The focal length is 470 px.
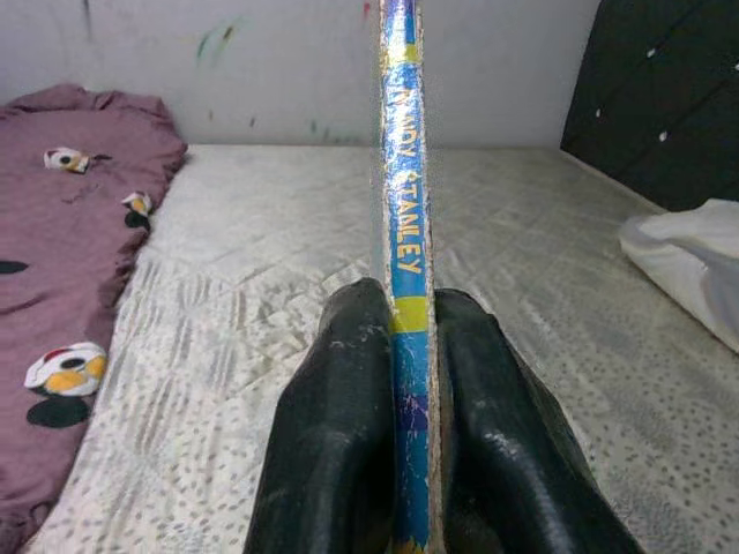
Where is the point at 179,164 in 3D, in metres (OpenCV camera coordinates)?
(-0.503, -0.291, 1.208)

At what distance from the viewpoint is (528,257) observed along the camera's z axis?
93.6 centimetres

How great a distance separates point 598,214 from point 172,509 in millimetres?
1099

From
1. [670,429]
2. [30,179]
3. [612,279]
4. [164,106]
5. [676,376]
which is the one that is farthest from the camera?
[164,106]

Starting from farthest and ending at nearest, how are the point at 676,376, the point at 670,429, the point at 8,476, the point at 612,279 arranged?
1. the point at 612,279
2. the point at 676,376
3. the point at 670,429
4. the point at 8,476

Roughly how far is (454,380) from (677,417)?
67.1 cm

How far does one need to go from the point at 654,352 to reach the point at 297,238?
65.0 cm

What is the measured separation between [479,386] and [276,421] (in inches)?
1.11

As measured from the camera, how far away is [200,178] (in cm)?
116.7

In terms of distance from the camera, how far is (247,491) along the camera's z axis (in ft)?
1.547

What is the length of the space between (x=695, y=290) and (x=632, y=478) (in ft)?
1.337

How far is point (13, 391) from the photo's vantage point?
0.533m

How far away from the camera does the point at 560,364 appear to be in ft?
2.192

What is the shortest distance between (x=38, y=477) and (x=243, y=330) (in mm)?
293

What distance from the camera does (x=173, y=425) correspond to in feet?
1.755

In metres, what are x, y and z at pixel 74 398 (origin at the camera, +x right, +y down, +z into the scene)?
(-0.346, 0.140, 0.539)

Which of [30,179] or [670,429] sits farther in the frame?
[30,179]

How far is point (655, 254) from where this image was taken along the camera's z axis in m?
0.837

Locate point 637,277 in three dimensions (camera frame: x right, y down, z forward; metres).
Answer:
(0.510, 0.001, 0.904)

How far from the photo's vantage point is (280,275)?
0.817 meters

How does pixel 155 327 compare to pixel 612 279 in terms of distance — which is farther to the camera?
pixel 612 279

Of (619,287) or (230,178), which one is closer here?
(619,287)

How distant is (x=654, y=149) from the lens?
1.223 metres
